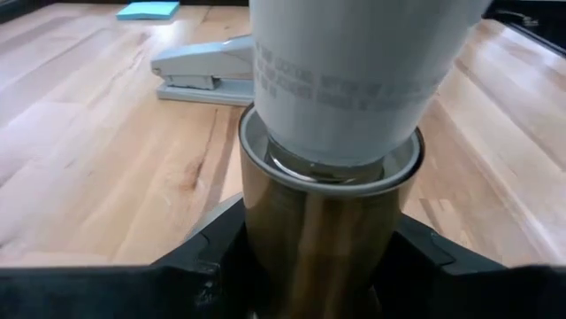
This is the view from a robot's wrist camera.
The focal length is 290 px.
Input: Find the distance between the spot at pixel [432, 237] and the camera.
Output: ~0.072 m
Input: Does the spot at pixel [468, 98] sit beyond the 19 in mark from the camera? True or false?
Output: False
